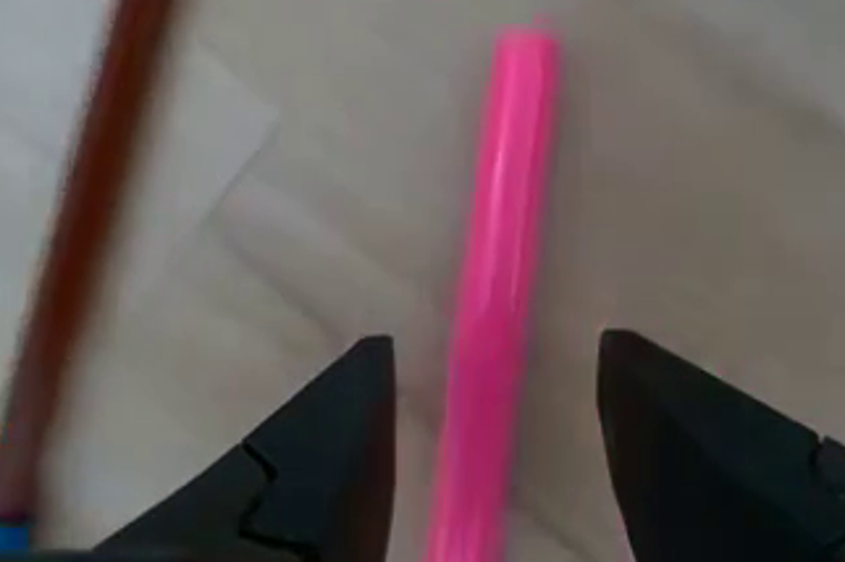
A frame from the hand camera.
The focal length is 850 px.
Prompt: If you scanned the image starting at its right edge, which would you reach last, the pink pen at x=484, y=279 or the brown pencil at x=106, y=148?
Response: the brown pencil

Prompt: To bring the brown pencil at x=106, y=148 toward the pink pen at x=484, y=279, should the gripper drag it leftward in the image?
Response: no

